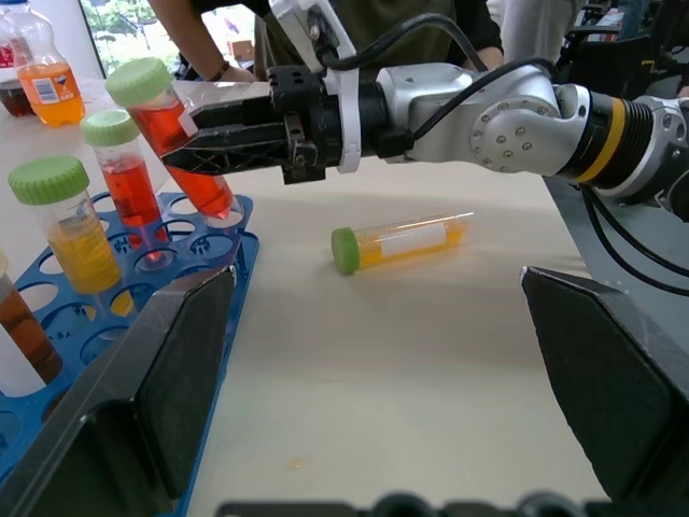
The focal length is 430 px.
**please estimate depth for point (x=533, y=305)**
Roughly 9.9 cm from the viewpoint.

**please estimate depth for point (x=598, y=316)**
Roughly 7.4 cm from the viewpoint.

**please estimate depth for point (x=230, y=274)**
Roughly 9.6 cm from the viewpoint.

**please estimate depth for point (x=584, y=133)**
Roughly 25.2 cm from the viewpoint.

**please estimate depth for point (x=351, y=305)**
Roughly 30.0 cm from the viewpoint.

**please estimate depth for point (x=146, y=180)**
Roughly 29.7 cm from the viewpoint.

